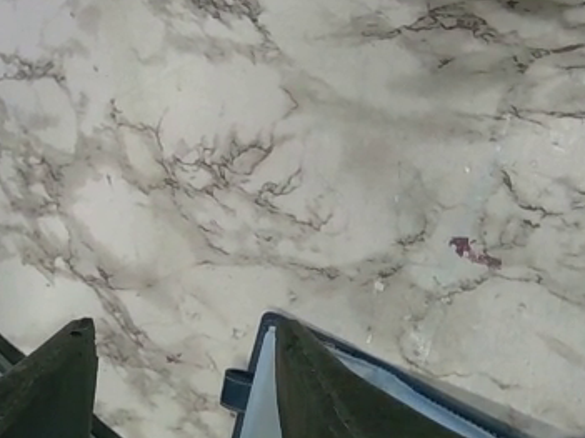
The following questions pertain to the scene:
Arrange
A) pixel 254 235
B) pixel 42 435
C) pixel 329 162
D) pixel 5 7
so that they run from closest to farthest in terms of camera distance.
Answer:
pixel 42 435 < pixel 329 162 < pixel 254 235 < pixel 5 7

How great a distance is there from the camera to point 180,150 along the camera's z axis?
1.365 ft

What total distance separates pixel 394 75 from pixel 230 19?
0.117 m

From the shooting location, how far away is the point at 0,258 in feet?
1.755

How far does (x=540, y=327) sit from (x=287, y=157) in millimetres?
156

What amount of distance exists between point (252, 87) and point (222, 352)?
158 mm

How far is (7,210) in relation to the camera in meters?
0.531

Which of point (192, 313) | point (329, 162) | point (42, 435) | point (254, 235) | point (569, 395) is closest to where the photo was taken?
point (42, 435)

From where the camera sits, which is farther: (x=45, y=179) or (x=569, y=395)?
(x=45, y=179)

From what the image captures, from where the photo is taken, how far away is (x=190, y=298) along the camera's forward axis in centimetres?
40.7

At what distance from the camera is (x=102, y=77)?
1.518ft

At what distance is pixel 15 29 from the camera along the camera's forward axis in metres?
0.531

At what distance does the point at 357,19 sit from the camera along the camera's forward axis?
0.347m

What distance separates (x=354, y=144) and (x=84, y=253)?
0.232 metres

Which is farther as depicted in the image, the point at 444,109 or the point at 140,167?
the point at 140,167

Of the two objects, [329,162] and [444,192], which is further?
[329,162]

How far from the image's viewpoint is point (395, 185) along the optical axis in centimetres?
33.1

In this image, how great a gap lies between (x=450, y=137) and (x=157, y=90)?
0.203 metres

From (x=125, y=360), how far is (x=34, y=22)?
0.285 m

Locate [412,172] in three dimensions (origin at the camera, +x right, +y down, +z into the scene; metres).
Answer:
(0.057, -0.022, 0.327)

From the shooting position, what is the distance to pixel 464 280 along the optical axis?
310mm

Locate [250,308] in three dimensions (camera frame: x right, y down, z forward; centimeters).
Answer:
(-2.5, 5.3, 38.0)

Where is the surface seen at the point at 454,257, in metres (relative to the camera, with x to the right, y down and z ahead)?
(0.074, 0.018, 0.313)
